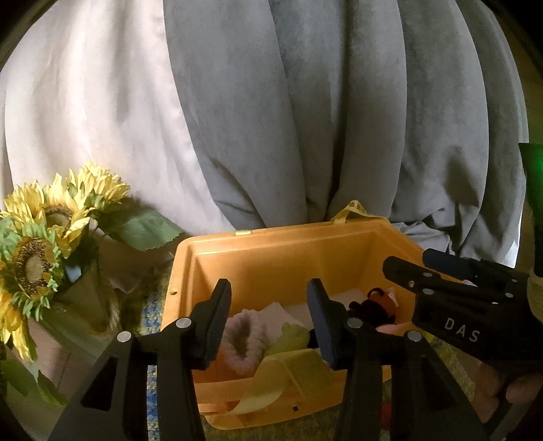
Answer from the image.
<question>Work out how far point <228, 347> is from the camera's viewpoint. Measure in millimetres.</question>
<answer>195 mm.</answer>
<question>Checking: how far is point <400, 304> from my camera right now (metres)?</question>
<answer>0.232 m.</answer>
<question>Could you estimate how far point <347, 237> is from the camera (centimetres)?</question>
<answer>27.9 cm.</answer>
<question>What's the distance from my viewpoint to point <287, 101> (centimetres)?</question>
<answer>20.9 cm.</answer>
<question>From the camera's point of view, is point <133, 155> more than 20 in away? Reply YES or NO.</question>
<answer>NO.</answer>
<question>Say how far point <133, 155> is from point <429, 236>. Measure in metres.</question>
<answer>0.560 m.</answer>
